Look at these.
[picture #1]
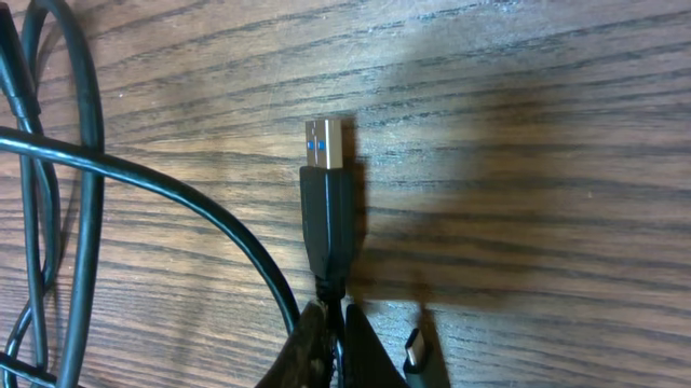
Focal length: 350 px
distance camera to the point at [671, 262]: 80 mm
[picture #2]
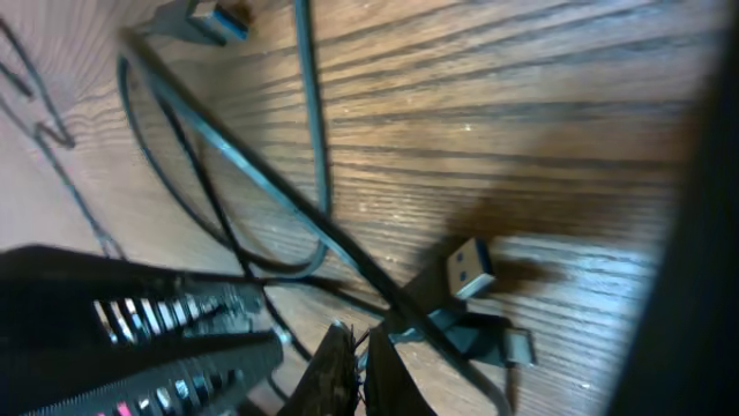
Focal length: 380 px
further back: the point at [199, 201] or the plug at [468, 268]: the point at [199, 201]
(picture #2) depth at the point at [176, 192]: 232 mm
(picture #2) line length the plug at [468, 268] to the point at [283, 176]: 80 mm
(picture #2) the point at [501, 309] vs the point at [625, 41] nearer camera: the point at [625, 41]
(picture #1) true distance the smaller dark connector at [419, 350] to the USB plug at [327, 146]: 64 mm
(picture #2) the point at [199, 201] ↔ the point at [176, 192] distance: 30 mm
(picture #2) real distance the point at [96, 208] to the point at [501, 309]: 509 mm
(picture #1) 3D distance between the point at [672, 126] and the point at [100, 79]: 156 mm
